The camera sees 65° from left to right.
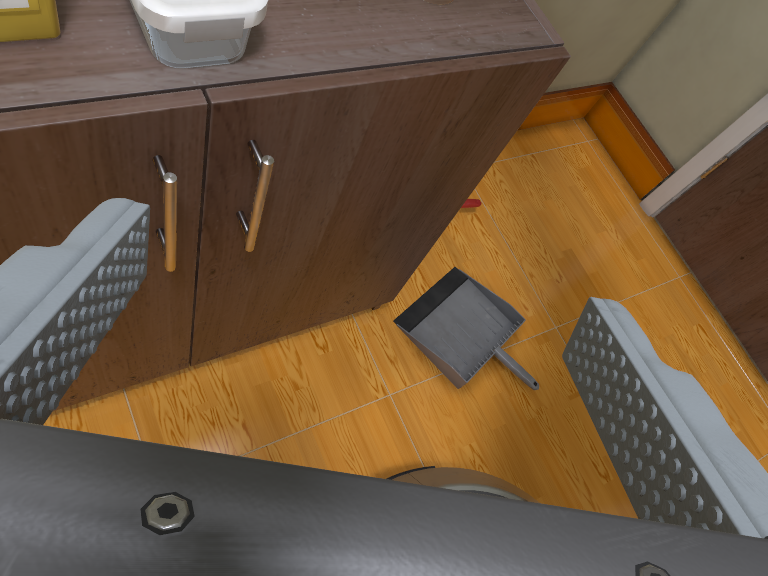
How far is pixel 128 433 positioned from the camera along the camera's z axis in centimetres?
110.8

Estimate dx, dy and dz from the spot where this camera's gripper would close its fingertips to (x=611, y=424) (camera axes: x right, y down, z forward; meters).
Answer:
(0.053, 0.031, -0.021)

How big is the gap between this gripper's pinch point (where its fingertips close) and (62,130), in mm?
436

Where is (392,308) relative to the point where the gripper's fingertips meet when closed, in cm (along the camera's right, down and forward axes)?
(2.3, 4.9, 124.9)

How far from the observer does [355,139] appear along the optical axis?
0.68 m

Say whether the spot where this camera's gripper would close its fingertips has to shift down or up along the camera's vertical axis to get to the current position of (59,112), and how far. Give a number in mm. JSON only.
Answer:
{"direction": "up", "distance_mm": 140}

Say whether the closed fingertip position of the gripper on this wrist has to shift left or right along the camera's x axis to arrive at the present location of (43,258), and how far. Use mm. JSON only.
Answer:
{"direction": "left", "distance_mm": 59}

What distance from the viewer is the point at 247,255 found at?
0.82 m

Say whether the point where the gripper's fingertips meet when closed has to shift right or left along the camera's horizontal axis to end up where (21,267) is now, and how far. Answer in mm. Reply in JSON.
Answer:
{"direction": "left", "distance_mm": 61}

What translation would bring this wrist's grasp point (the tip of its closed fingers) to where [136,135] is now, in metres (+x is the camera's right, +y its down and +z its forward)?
(-0.214, -0.133, 0.371)

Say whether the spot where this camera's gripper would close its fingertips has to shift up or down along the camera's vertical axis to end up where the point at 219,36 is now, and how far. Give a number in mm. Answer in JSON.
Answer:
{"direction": "up", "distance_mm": 210}

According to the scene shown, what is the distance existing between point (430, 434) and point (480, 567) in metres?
1.26

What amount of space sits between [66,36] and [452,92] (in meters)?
0.39

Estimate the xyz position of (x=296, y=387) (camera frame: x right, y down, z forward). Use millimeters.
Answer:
(-182, 207, 1245)

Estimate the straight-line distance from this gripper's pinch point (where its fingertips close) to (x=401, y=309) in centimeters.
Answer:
125.7

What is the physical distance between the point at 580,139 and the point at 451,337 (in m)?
0.89

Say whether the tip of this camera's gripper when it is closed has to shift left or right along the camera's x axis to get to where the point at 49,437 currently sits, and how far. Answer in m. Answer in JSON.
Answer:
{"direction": "left", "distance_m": 0.031}

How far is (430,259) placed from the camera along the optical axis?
4.919 feet

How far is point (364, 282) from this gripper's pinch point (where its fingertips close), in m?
0.97

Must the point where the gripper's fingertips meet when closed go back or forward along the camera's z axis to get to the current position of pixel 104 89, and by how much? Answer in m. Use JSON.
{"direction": "forward", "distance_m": 0.346}
